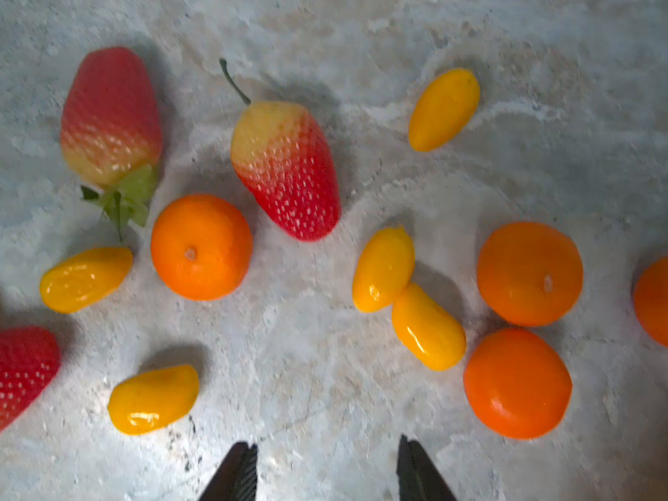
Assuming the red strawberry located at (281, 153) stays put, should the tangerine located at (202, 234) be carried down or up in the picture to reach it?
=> up
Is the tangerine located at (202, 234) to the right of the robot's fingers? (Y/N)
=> N
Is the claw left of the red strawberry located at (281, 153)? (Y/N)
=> N
